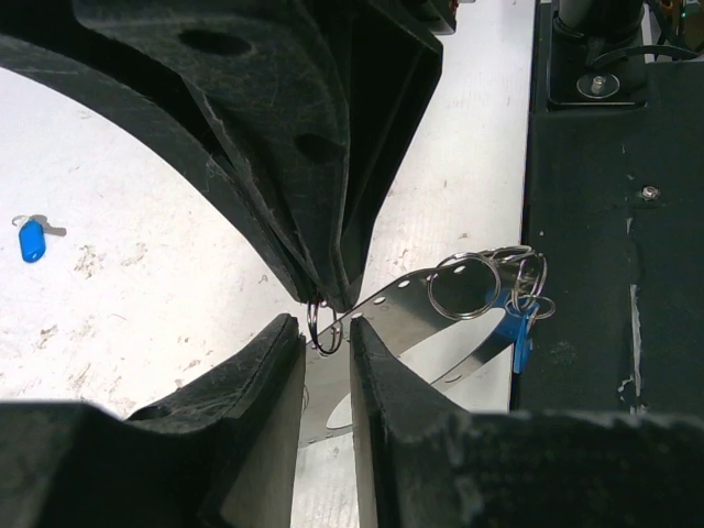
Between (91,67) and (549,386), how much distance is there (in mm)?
278

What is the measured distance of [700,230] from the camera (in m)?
0.306

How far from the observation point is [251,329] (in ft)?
1.103

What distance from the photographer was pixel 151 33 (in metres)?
0.051

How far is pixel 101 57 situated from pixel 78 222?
0.427 m

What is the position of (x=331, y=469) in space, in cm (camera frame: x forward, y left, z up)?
(27.7, 1.2, -12.1)

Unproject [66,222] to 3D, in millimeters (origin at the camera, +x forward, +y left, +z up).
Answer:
(436, 267, 39)

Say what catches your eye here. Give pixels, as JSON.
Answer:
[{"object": "blue-headed key", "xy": [521, 339]}, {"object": "flat silver band", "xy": [415, 309]}]

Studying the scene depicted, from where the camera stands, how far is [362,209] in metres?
0.128

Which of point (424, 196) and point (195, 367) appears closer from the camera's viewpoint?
point (195, 367)

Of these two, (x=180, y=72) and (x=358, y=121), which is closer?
(x=180, y=72)

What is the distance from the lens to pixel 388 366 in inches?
3.87

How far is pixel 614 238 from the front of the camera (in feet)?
1.034

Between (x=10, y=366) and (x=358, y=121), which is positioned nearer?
(x=358, y=121)

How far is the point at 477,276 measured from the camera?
6.21 inches

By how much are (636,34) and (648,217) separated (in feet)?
0.585

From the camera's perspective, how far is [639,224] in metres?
0.316

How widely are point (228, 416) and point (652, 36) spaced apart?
19.41 inches
